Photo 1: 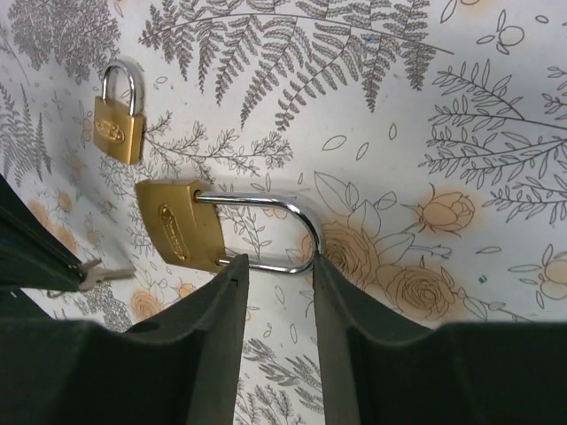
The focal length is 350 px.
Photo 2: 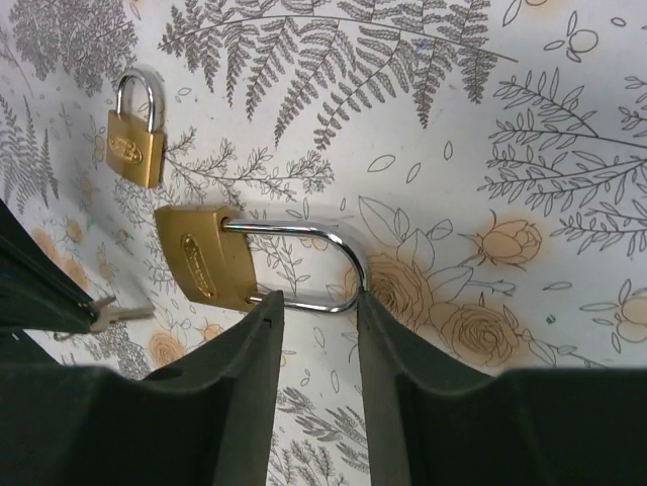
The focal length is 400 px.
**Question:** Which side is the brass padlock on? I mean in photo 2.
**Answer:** left

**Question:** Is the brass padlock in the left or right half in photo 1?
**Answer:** left

